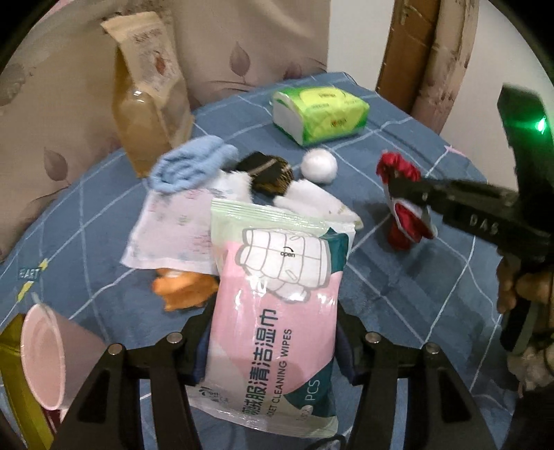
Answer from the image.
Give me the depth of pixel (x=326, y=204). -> 7.8 in.
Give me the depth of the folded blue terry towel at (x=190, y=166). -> 6.3 in.
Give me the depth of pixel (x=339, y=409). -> 5.0 in.
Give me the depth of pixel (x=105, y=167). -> 11.2 in.
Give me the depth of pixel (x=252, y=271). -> 3.7 in.
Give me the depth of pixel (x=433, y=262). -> 7.5 in.
